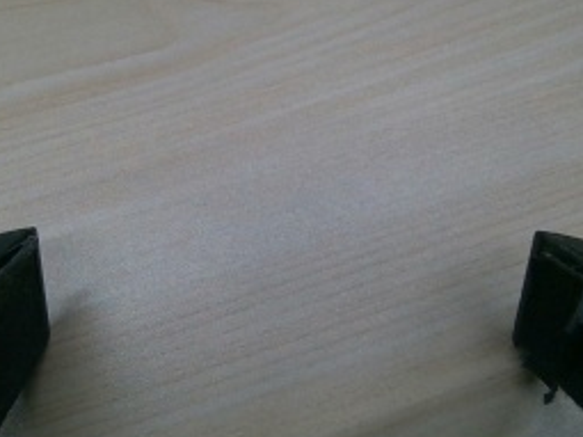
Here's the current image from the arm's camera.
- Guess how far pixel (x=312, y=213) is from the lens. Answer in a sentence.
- From the lens, pixel (x=312, y=213) is about 11.5 cm away.
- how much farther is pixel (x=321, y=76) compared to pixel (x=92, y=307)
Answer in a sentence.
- The distance from the camera to pixel (x=321, y=76) exceeds that to pixel (x=92, y=307) by 2.9 cm.
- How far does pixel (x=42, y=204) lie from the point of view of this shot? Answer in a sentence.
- The camera is separated from pixel (x=42, y=204) by 11.1 cm.
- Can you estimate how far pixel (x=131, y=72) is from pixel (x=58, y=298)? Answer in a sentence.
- The actual distance between pixel (x=58, y=298) and pixel (x=131, y=72) is close to 6.3 cm.
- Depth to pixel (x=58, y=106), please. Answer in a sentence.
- In camera coordinates, pixel (x=58, y=106) has a depth of 12.3 cm.
